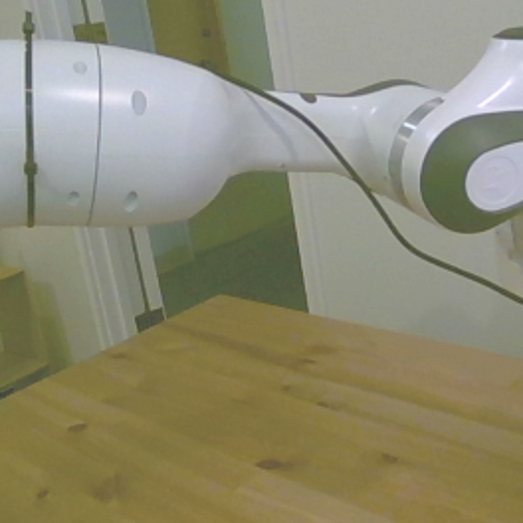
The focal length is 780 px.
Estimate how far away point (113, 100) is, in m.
0.422
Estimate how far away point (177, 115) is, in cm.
43.7
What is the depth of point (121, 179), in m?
0.429
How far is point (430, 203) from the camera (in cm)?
53.5
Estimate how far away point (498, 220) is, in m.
0.543
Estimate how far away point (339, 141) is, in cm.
61.7
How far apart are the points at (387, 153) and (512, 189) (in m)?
0.096
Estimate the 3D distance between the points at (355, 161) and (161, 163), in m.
0.219
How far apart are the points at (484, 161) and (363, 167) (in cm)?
12.3
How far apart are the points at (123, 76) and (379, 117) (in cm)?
22.7
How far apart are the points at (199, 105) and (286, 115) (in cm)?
14.4
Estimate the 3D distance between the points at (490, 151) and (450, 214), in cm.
5.1
